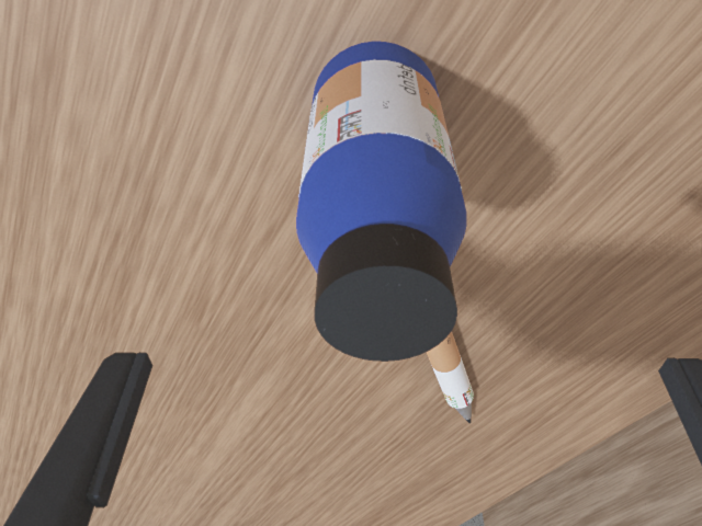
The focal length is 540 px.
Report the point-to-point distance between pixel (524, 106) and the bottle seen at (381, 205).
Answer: 9.7 centimetres
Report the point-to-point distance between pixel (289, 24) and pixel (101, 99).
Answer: 7.1 centimetres
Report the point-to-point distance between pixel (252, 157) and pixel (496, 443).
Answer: 24.3 centimetres
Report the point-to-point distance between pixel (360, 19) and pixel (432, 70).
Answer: 2.9 centimetres
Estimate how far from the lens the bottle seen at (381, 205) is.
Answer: 11.5 centimetres
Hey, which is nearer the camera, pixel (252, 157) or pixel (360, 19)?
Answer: pixel (360, 19)
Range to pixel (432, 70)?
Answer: 17.7 centimetres
